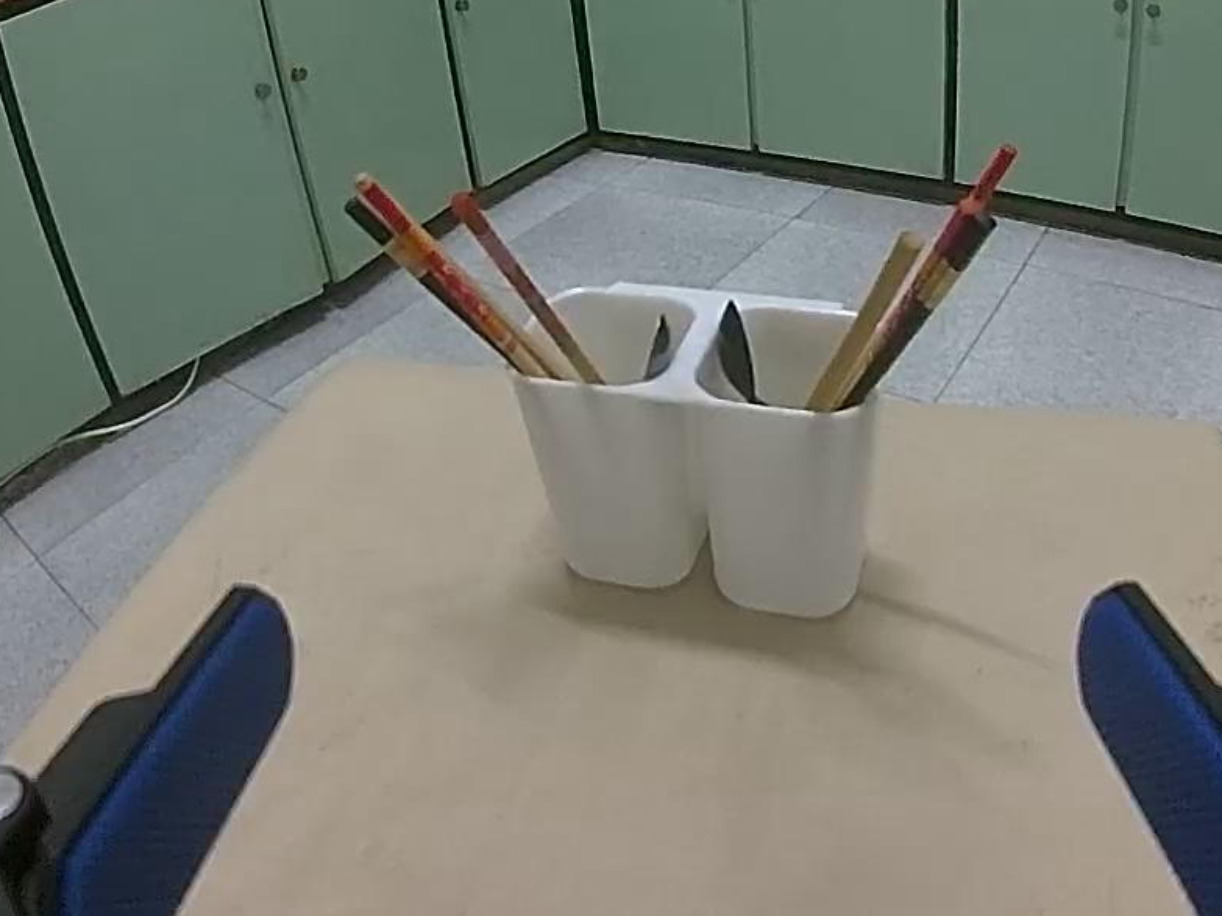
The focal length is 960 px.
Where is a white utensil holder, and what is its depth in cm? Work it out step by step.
Position in the image: (650, 468)
Opposite edges: (527, 428), (872, 467)
Size in the image = √((872 - 527)² + (467 - 428)²) = 347 px
True size ≈ 14.1 cm
Distance = focal length · true size / size in the image = 960 · 14.1 / 347 = 39.0 cm
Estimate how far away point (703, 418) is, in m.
0.360
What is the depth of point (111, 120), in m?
1.308
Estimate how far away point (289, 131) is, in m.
1.587
